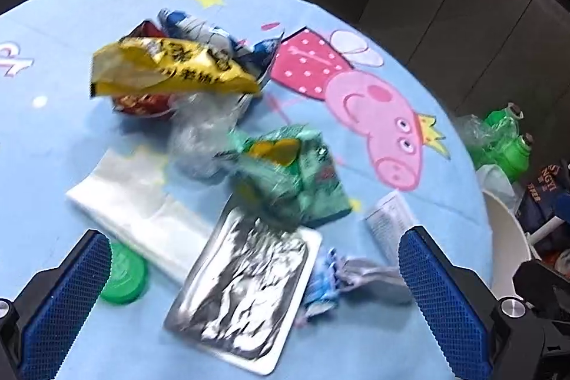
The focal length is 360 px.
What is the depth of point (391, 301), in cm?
22.3
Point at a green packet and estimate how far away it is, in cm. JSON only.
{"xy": [268, 168], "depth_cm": 20.1}
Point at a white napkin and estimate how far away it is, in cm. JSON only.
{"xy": [124, 198], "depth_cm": 21.7}
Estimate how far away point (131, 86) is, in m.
0.228
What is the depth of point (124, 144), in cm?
25.8
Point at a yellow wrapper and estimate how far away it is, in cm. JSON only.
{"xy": [134, 65], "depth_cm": 21.2}
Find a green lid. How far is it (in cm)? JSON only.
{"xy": [124, 286], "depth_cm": 18.4}
